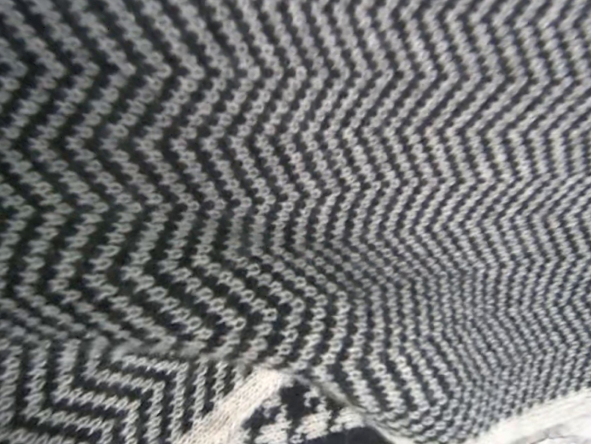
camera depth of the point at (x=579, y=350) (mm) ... 229
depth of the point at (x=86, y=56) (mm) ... 148
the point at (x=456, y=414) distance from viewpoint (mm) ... 204
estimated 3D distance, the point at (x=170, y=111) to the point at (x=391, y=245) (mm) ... 98
